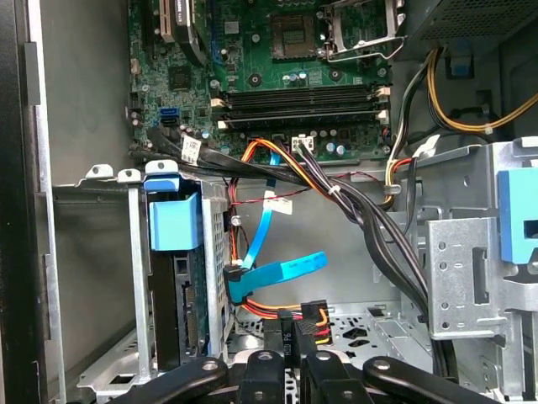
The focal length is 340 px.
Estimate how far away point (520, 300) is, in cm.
16.2
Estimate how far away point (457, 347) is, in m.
0.20
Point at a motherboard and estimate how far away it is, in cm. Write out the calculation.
Location: (250, 75)
Opposite edges: (132, 80), (389, 80)
Apparent size = 389 - 132 = 257 px
Actual size ~ 24.2 cm
Depth = focal length * actual size / apparent size = 340 * 24.2 / 257 = 32.0 cm
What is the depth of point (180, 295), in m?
0.18
